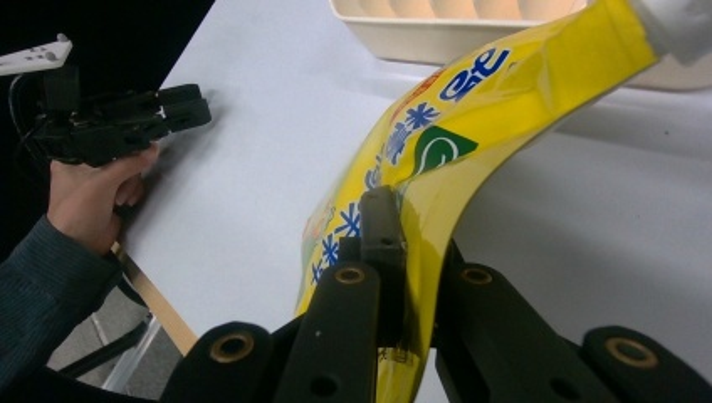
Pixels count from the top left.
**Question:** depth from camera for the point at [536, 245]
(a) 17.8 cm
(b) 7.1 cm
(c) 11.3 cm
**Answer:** (a)

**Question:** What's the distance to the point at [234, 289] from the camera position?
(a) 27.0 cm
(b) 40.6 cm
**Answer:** (a)

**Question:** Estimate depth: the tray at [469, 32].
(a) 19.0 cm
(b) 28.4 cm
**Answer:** (a)

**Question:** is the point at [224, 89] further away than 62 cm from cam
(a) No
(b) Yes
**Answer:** (a)

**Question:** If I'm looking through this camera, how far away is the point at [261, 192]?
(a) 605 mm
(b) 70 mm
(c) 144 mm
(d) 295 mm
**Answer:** (d)

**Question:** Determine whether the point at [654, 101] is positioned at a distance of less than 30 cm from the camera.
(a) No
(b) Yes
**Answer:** (b)

